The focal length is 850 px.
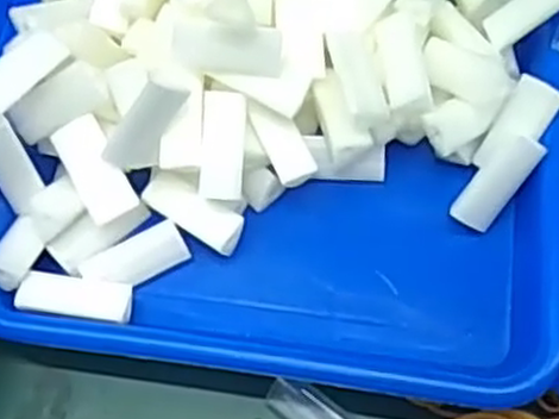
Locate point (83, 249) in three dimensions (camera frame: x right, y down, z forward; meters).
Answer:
(-0.086, 0.017, 0.380)

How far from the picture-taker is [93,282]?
1.196 ft

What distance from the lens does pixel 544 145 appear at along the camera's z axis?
0.367 metres

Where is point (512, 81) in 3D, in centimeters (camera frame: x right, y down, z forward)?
(10.1, -5.6, 36.8)

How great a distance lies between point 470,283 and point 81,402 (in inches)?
6.78

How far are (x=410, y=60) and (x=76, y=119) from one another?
5.80 inches

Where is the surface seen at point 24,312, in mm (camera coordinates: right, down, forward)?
(-105, 42, 356)

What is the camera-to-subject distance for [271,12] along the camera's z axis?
0.380 meters

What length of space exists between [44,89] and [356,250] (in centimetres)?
15.2

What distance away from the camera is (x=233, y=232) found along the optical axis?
14.55 inches

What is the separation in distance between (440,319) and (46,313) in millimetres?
165

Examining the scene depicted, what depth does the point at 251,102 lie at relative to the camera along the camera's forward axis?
14.41 inches

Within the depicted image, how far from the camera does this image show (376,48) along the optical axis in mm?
380

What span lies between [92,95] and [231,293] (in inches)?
4.08

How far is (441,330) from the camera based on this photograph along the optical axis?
361 mm

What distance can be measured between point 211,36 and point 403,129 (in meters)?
0.096

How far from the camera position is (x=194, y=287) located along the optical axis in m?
0.374

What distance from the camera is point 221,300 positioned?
36.9 cm
